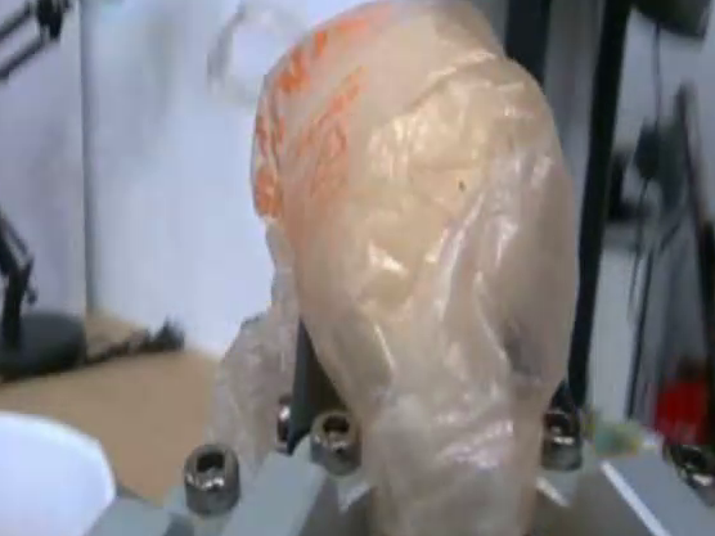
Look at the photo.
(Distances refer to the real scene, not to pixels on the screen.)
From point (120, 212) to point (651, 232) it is 141 cm.
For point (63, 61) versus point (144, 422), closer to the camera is point (144, 422).
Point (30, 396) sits 73 cm from the camera.
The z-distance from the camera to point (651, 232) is 174 cm.
